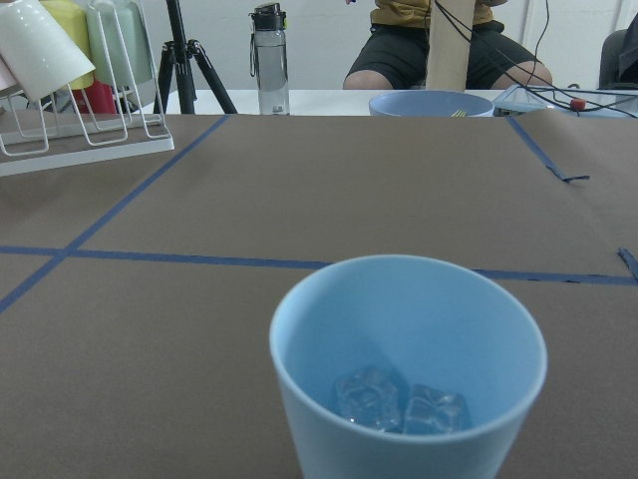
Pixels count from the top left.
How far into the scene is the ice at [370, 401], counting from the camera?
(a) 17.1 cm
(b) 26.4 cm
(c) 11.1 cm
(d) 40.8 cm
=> a
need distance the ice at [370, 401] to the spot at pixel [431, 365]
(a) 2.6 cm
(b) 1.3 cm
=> a
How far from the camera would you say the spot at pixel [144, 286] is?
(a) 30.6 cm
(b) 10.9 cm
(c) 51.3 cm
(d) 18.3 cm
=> a
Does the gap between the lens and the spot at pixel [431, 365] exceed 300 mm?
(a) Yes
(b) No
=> b
